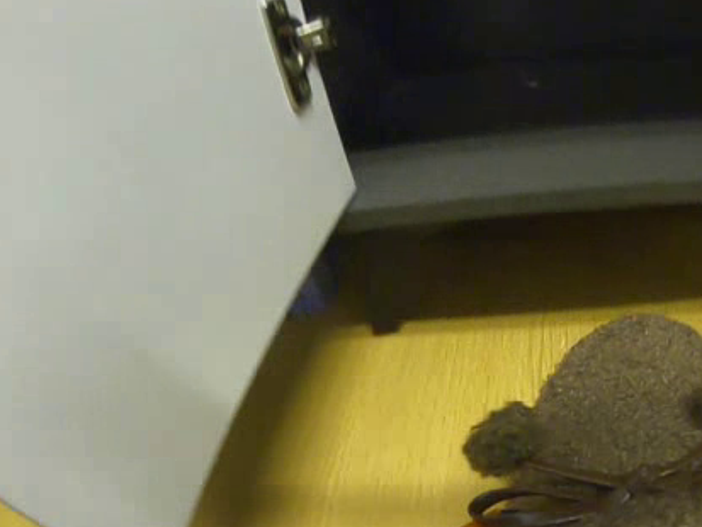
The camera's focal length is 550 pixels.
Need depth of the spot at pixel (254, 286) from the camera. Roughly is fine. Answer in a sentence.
Relative to the camera, the spot at pixel (254, 286) sits at a depth of 22 cm.
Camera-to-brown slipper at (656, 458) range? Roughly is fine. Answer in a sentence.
The distance between the camera and the brown slipper at (656, 458) comes out to 11 cm.
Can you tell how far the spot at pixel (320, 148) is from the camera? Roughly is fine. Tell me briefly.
The spot at pixel (320, 148) sits 28 cm from the camera.
